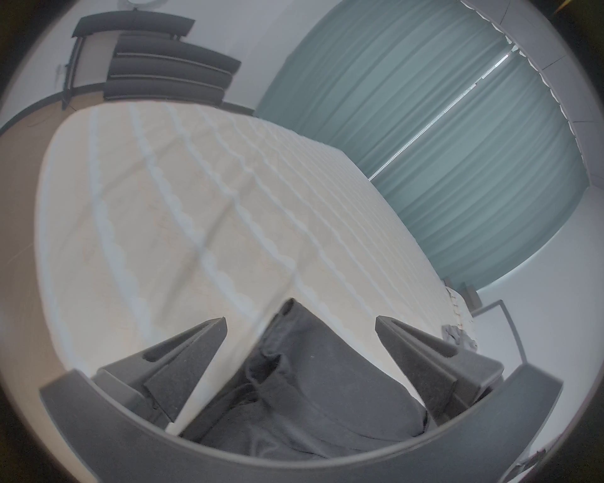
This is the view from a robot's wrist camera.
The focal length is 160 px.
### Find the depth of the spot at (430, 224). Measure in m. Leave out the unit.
1.277

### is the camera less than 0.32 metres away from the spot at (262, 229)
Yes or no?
yes

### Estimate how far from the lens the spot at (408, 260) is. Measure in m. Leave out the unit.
0.633

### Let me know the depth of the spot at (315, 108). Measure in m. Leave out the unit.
1.408

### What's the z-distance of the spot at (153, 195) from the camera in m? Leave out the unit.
0.140

